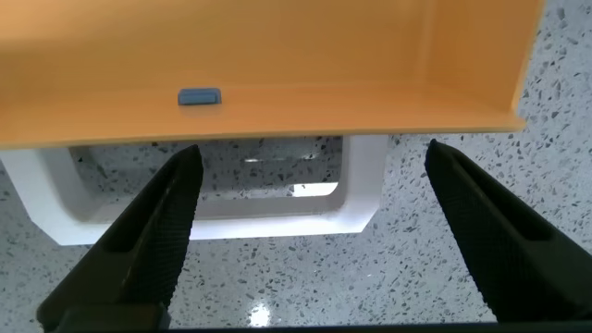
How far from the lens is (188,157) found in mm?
105

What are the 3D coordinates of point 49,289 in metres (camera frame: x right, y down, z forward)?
(-0.145, 0.075, 0.178)

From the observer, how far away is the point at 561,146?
0.155 metres

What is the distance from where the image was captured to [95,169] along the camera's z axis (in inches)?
5.93

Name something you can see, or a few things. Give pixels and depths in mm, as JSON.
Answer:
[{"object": "white handle", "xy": [222, 222], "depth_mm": 127}, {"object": "drawer", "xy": [277, 55], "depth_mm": 133}]

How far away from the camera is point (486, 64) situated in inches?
3.86

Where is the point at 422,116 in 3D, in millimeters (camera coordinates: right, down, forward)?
(41, -15, 93)

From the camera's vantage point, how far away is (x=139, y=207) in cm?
8.3

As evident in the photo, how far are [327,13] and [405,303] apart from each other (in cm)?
17.8

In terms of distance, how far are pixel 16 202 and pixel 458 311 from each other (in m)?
0.271

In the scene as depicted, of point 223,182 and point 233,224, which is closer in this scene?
point 233,224

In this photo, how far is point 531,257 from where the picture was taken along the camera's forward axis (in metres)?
0.068

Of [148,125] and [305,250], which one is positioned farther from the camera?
[305,250]

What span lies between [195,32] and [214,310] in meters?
0.162

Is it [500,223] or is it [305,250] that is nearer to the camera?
[500,223]

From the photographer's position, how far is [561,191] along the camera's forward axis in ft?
0.544

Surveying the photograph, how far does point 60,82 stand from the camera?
13.3 centimetres

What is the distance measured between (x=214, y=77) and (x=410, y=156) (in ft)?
0.343
